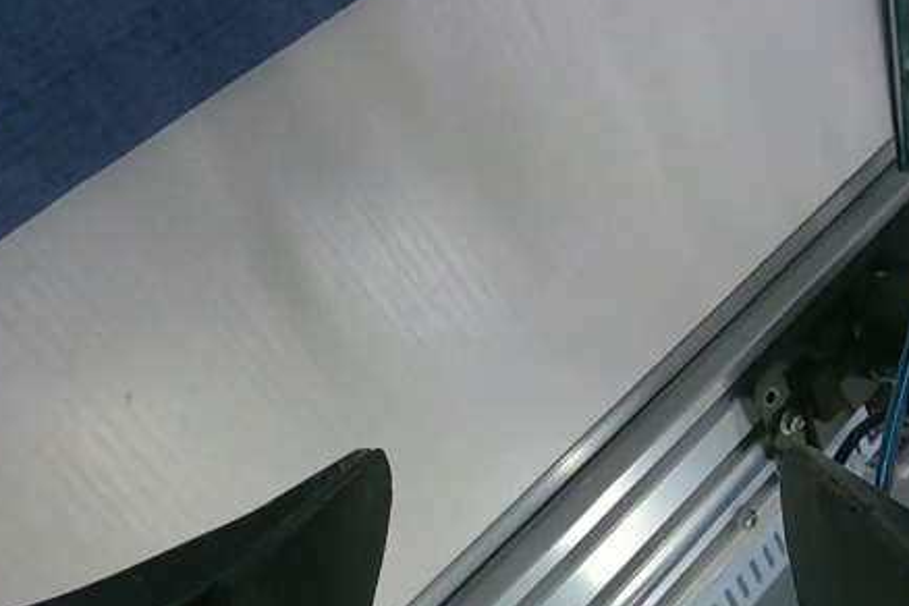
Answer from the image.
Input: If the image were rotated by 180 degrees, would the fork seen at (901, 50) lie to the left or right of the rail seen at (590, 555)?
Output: left
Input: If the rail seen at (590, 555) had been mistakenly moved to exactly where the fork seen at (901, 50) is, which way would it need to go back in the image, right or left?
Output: left
